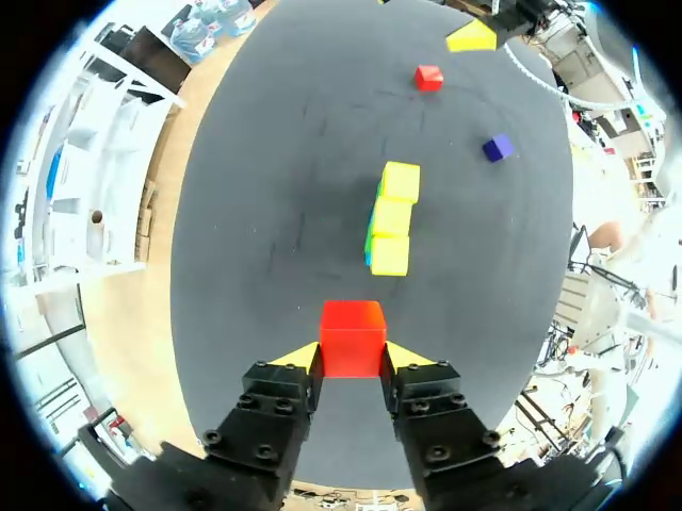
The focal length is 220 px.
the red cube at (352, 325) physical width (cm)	3
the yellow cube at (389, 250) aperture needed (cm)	3
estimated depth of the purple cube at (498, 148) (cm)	23
